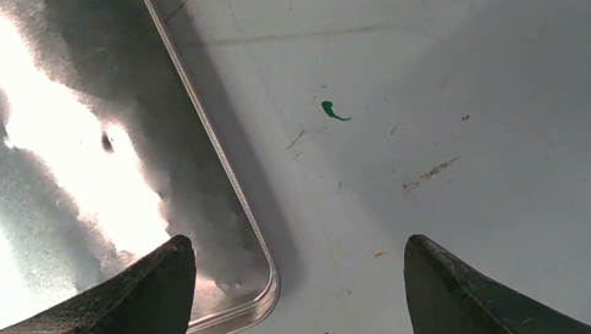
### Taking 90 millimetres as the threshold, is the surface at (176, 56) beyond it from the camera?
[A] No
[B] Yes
B

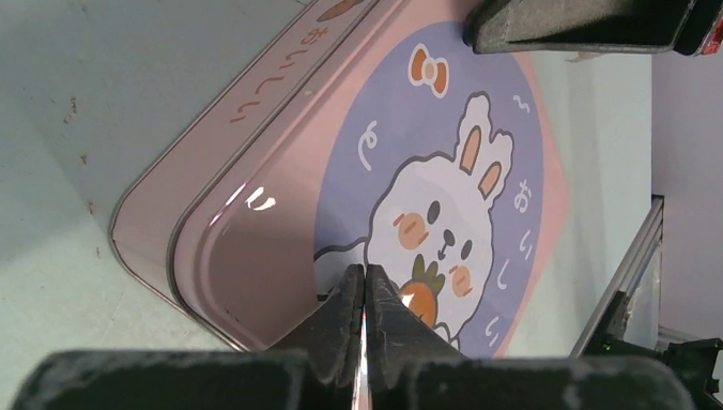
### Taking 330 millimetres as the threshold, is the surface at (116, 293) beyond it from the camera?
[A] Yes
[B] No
B

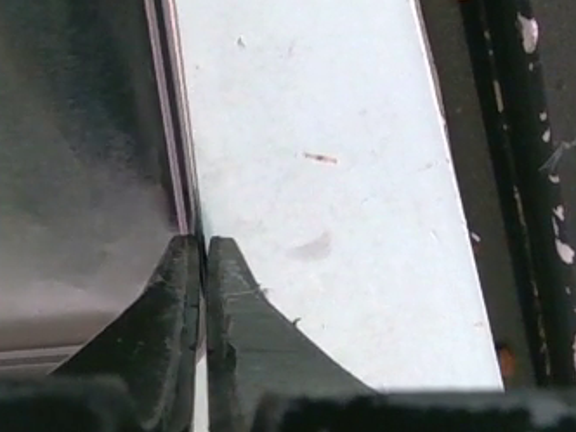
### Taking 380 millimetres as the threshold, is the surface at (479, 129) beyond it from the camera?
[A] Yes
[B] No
B

